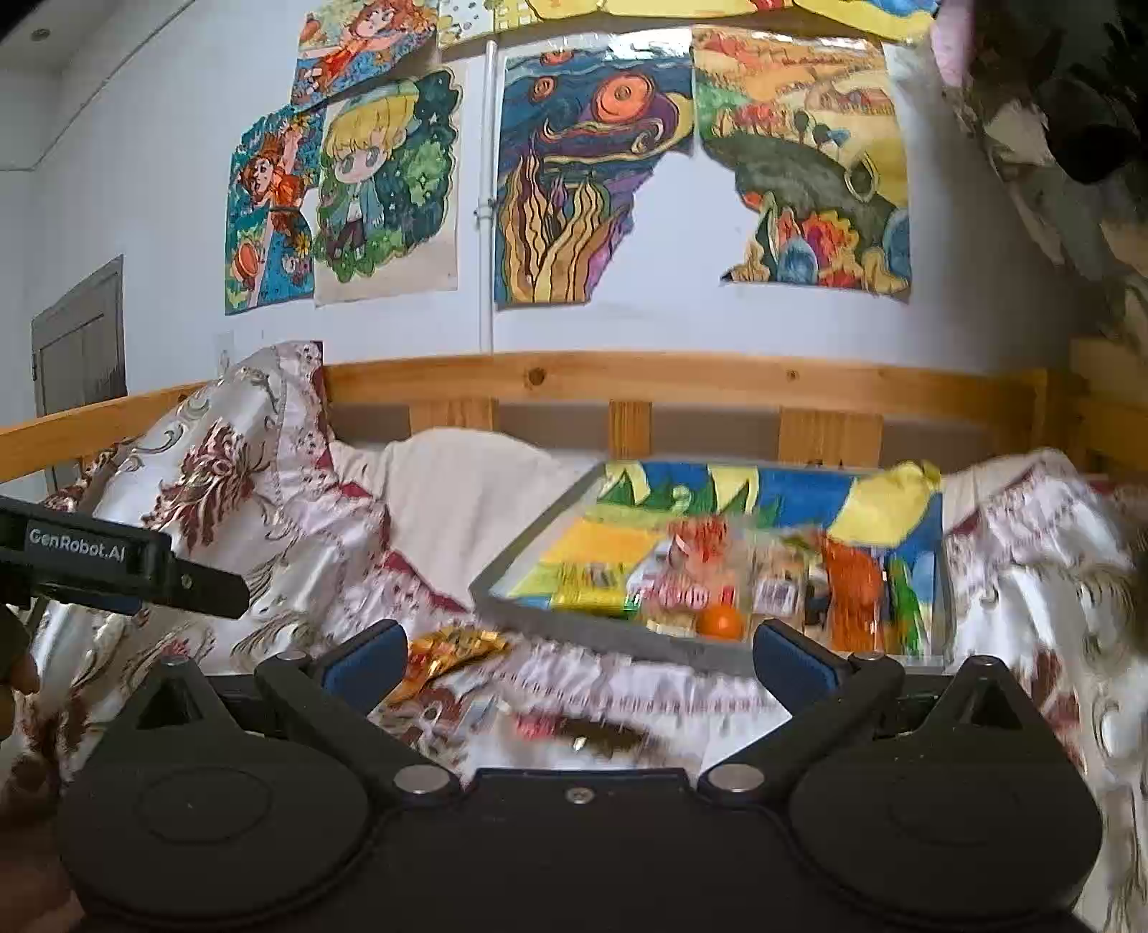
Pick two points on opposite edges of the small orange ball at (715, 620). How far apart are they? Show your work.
Physical span ≈ 3.1 cm
Endpoints: (697, 617), (745, 625)
Apparent span = √((745 − 697)² + (625 − 617)²) = 49 px
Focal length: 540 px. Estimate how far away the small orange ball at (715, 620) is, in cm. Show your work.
Distance = focal length × physical span ÷ apparent span = 540 × 3.1 ÷ 49 = 34.2 cm
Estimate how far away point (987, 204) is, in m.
0.451
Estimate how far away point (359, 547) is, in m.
0.454
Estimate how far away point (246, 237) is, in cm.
74.0
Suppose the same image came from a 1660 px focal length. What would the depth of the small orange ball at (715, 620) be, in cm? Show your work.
Distance = focal length × physical span ÷ apparent span = 1660 × 3.1 ÷ 49 = 105.0 cm
